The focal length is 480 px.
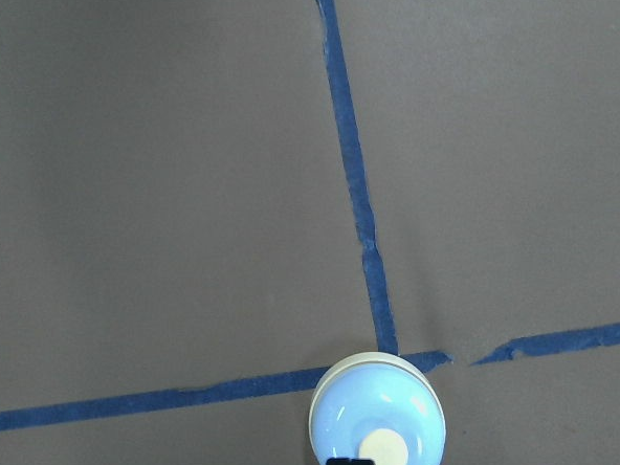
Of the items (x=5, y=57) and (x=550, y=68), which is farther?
(x=5, y=57)

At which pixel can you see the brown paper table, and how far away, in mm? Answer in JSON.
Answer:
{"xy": [124, 187], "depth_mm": 256}

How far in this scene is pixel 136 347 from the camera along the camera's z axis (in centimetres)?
25.2

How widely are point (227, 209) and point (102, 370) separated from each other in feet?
0.351

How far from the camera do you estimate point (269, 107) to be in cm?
25.2

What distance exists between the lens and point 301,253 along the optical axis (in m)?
0.248

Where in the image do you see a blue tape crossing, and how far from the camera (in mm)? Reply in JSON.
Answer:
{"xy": [378, 328], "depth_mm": 244}

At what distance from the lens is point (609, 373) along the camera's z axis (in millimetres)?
236

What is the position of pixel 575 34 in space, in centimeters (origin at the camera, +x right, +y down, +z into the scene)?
(13.3, -10.0, 24.2)

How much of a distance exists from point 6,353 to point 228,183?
15.0 cm

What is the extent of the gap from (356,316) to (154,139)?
14.1 cm

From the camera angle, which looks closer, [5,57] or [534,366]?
[534,366]

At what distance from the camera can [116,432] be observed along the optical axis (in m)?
0.252

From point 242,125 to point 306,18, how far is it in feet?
0.213

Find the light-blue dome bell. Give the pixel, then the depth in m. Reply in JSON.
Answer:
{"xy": [377, 418], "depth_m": 0.206}

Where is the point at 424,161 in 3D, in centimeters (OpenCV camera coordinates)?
(5.8, -3.6, 24.5)

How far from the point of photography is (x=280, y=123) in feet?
0.823

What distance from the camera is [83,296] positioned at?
0.838ft

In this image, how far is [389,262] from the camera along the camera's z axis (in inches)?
9.64
